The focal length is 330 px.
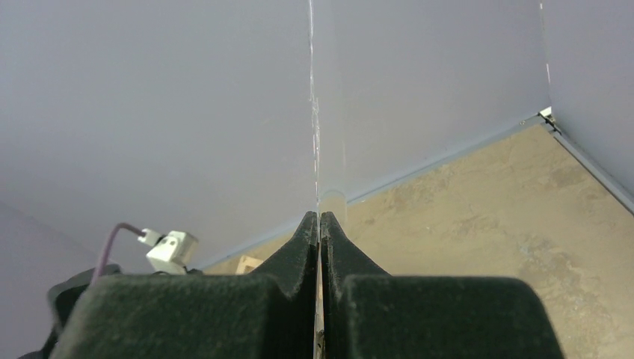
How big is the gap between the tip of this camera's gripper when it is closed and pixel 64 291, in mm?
344

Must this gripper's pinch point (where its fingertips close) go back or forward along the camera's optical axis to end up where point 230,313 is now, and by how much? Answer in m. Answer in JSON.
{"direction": "back", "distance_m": 0.118}

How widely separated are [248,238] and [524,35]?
2.572ft

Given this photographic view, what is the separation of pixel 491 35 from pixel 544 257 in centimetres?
39.3

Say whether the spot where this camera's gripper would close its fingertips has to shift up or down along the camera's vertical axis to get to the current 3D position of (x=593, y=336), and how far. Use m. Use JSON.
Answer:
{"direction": "down", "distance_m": 0.183}

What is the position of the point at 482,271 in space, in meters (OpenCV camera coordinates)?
(0.267, 0.146, 0.540)

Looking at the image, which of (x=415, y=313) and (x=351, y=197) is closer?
(x=415, y=313)

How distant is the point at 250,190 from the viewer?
31.20 inches

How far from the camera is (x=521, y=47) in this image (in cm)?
59.6

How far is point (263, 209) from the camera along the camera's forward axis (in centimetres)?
83.8

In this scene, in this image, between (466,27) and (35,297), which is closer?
(466,27)

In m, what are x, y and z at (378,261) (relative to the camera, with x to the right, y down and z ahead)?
(0.113, 0.155, 0.660)

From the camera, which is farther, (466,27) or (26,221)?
(26,221)

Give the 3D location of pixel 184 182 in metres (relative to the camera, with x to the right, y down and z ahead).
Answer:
(-0.328, -0.006, 0.766)

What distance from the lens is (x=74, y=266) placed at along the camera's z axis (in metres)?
0.853

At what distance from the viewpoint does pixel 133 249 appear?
36.22 inches

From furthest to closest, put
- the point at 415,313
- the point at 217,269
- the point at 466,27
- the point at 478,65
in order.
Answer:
the point at 217,269 > the point at 478,65 > the point at 466,27 > the point at 415,313

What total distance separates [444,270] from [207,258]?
680 millimetres

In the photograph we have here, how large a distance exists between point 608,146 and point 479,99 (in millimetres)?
230

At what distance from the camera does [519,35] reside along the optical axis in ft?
1.908

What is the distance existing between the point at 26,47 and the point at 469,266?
85.0 cm

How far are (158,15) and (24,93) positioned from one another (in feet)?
1.048

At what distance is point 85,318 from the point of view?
0.104 ft

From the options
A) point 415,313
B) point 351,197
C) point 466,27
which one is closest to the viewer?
point 415,313

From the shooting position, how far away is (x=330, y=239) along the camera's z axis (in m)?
0.107

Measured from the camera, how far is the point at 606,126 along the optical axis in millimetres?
516

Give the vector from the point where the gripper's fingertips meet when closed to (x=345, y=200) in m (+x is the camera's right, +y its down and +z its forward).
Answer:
(0.057, 0.023, 0.675)
